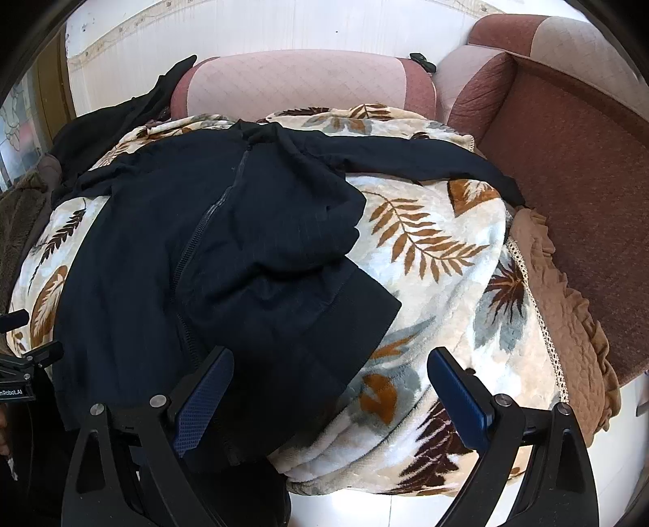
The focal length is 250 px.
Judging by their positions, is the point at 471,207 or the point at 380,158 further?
the point at 380,158

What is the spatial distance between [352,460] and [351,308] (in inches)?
5.06

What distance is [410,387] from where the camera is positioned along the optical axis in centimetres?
17.5

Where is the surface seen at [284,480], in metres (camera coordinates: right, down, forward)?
(-0.039, 0.183, 0.170)

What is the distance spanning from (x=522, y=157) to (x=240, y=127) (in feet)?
2.141

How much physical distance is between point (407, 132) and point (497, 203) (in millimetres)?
252

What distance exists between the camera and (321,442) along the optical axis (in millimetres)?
162

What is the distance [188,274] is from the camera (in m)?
0.223

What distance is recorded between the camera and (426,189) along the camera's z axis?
12.90 inches

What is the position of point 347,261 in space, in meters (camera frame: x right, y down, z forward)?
(0.018, -0.016, 0.235)

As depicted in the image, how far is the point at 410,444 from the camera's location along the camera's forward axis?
15.7 centimetres

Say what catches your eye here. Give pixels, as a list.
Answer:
- brown sofa seat (576,170)
- blanket (446,264)

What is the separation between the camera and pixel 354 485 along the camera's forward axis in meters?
0.158

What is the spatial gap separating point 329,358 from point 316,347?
1.4 cm

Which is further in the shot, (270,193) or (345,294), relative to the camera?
(270,193)

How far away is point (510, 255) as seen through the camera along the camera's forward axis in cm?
28.1

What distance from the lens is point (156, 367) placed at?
0.152m

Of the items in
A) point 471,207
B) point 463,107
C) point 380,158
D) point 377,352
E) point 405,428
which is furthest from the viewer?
point 463,107
